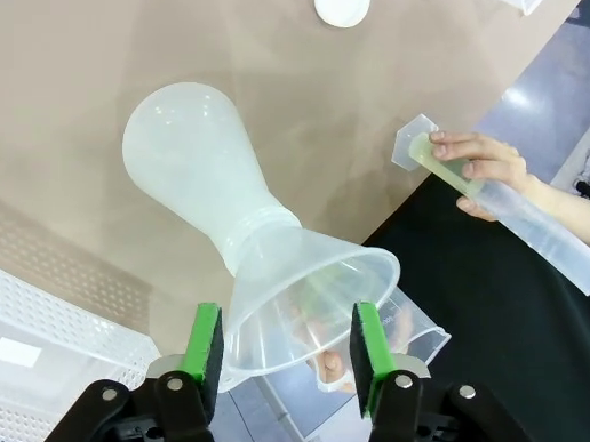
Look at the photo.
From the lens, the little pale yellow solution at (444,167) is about 40.0 centimetres away.
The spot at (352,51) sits 38.6 centimetres from the camera.
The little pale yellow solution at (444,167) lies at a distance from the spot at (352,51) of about 14.7 centimetres.
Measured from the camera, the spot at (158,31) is 28.4 centimetres away.
